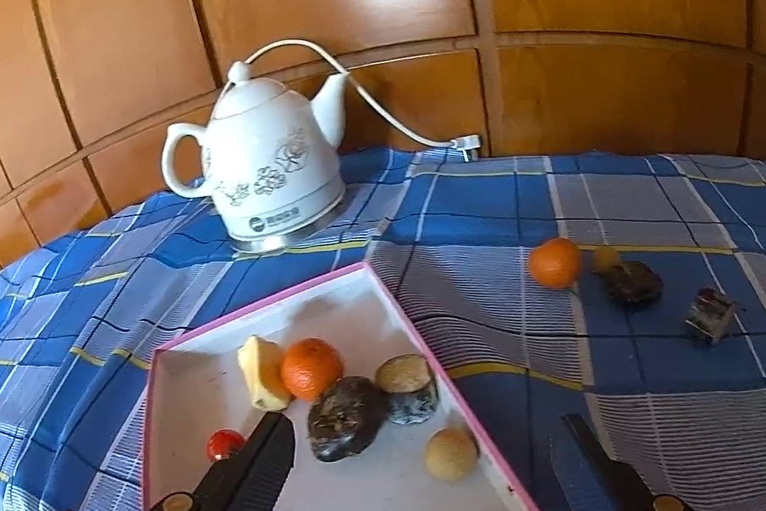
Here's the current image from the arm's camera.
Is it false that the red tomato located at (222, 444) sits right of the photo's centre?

yes

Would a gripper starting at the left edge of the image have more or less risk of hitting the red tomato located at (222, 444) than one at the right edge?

more

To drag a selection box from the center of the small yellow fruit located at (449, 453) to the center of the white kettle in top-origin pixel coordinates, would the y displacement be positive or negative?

negative

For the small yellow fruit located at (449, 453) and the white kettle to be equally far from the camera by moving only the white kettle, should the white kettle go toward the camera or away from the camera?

toward the camera

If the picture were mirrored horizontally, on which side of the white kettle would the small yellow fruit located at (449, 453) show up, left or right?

left

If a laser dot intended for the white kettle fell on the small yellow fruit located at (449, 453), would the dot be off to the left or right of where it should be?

right

